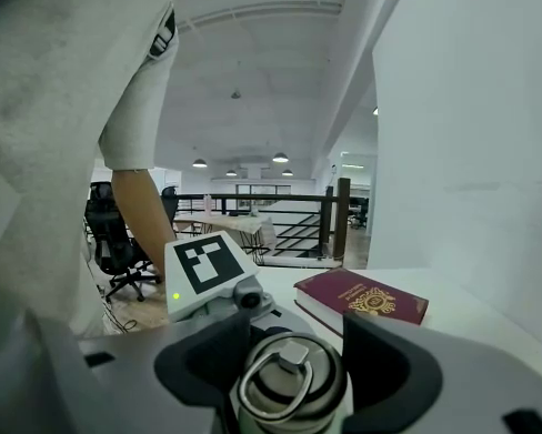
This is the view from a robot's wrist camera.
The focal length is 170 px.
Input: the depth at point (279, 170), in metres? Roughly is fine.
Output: about 5.29 metres
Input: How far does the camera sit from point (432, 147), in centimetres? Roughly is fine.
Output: about 42 centimetres
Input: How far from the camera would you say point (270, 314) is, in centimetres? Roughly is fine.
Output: about 15 centimetres
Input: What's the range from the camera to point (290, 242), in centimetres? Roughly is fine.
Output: about 288 centimetres
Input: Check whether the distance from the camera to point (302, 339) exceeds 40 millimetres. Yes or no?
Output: yes
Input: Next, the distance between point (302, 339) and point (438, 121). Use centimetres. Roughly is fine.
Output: about 75 centimetres
